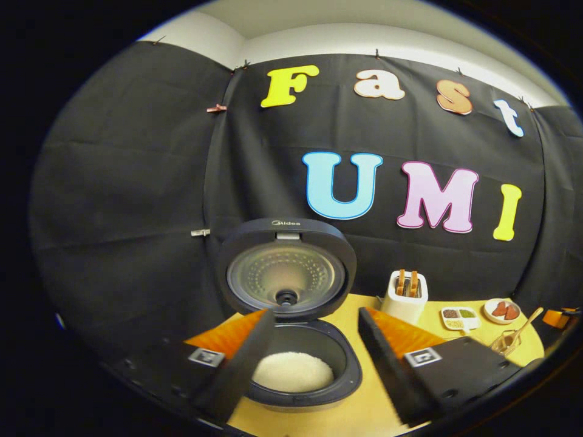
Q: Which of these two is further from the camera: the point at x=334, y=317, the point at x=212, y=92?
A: point at x=212, y=92
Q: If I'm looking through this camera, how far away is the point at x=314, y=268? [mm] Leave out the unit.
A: 296
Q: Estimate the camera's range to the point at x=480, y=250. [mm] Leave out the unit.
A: 541
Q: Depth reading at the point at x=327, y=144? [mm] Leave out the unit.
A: 770
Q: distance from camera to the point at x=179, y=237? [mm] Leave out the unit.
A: 776
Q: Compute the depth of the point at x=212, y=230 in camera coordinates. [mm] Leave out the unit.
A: 931
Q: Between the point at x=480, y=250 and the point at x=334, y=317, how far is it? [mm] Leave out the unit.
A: 726
